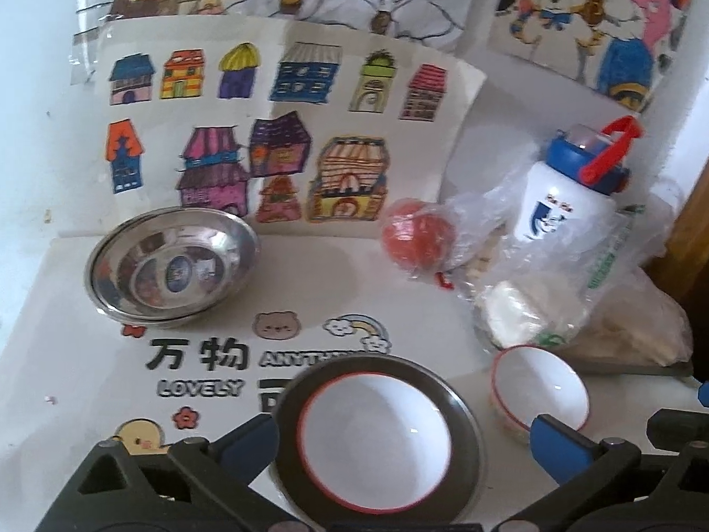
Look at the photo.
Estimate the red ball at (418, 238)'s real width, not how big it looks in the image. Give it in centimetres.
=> Close to 7 cm.
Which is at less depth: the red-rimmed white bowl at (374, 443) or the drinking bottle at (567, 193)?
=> The nearer one is the red-rimmed white bowl.
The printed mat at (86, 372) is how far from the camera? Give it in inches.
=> Maybe 9 in.
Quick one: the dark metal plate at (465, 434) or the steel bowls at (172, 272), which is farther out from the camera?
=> The steel bowls is the more distant one.
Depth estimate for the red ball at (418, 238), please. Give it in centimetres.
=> 37 cm, roughly.
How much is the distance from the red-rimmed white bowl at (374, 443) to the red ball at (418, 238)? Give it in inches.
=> That's roughly 8 in.
